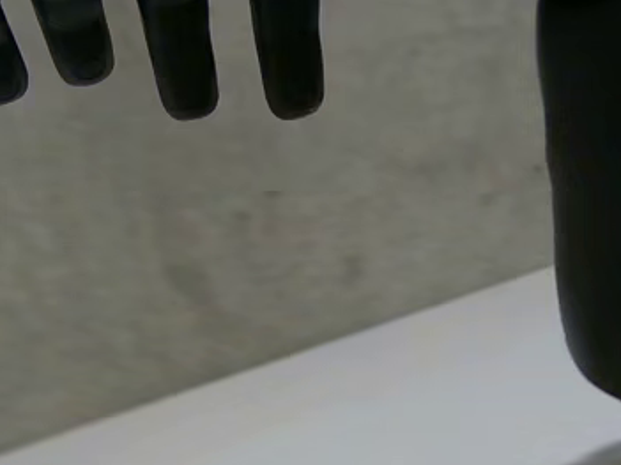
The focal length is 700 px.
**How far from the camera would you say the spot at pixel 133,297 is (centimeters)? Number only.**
64.7

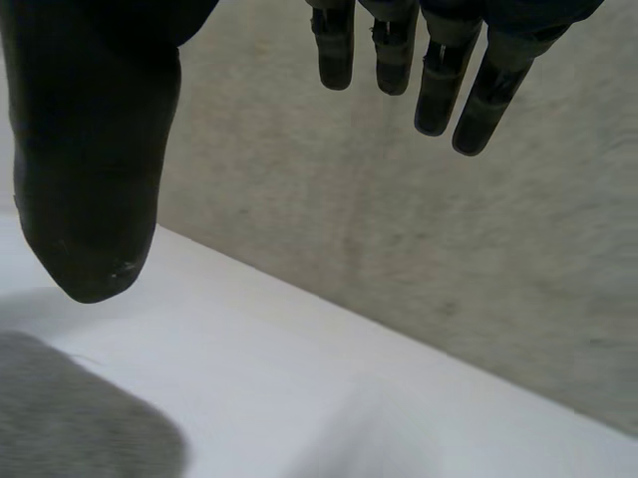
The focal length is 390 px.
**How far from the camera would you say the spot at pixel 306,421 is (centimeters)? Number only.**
38.6

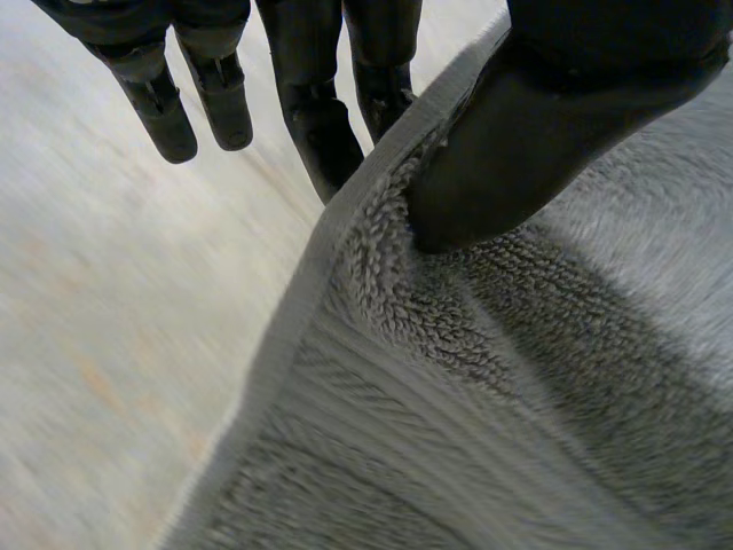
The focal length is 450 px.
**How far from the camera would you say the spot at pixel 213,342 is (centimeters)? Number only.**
58.8

